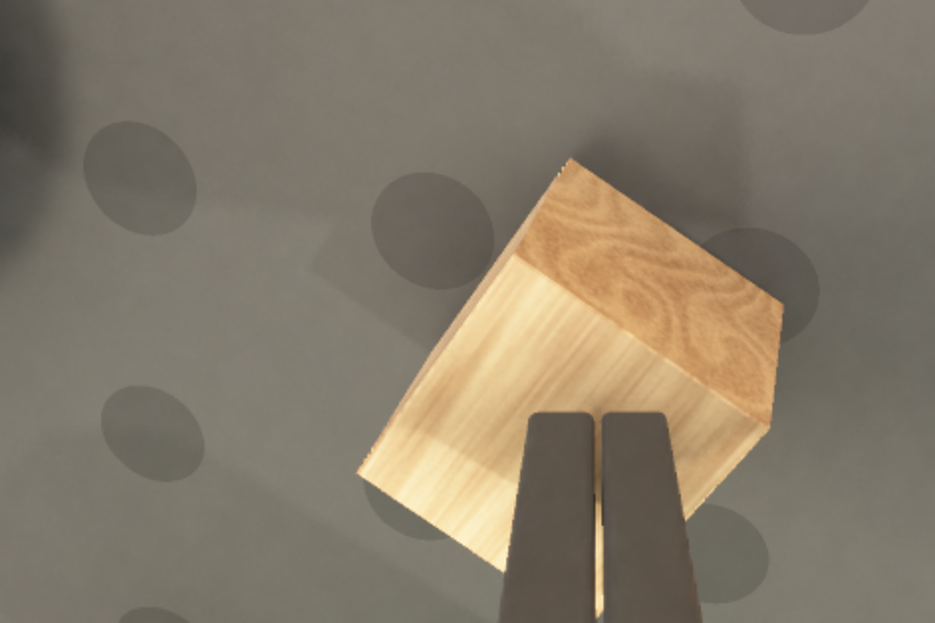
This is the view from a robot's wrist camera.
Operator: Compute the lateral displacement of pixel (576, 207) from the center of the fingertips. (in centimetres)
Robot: left by 0.3cm
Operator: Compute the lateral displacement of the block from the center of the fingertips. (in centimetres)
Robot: left by 0.2cm
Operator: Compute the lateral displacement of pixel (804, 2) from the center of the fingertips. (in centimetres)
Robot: right by 2.7cm
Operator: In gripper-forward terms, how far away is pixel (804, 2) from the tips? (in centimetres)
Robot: 3.8cm
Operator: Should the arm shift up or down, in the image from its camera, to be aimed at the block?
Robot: up
